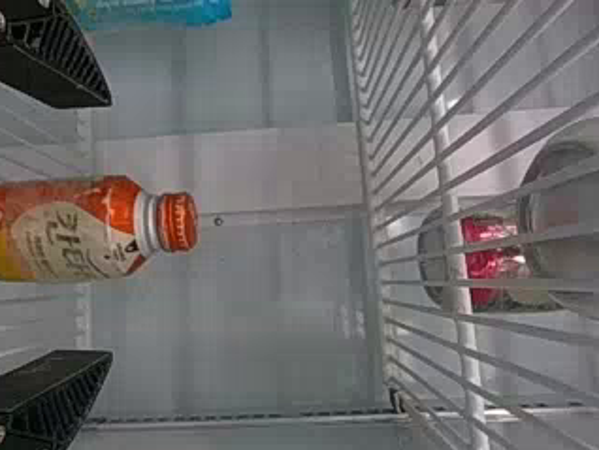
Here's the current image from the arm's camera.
Which would leave less of the scene visible when the robot holds it up to its camera, the orange cap at column 178, row 217 or the bottle at column 70, row 230? The bottle.
If each were laid down on its own shelf, which would need the longer shelf, the orange cap at column 178, row 217 or the bottle at column 70, row 230? The bottle.
Imagine a barrier running down the right edge of the frame. Which would be nearer to it sideways, the orange cap at column 178, row 217 or the bottle at column 70, row 230? The orange cap.
If you extend the line from the bottle at column 70, row 230 through the orange cap at column 178, row 217 beyond the orange cap at column 178, row 217, does it keep heading right or left horizontally? Right.
